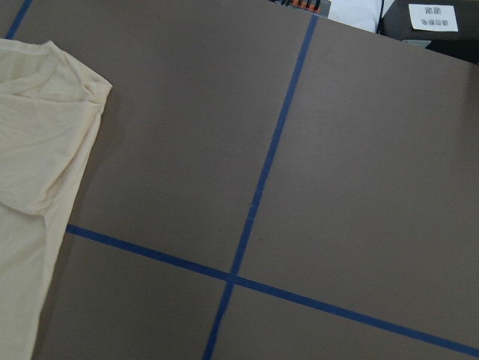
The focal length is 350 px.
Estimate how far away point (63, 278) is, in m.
0.42
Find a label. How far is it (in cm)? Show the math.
Pixel: (431, 18)
Edges: (410, 17), (456, 18)
Size in pixels = √((456 − 410)² + (18 − 17)²) = 46 px
True size ≈ 8.0 cm
Distance = focal length × true size / size in pixels = 350 × 8.0 / 46 = 60.9 cm
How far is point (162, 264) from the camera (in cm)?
42.7
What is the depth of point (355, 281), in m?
0.44
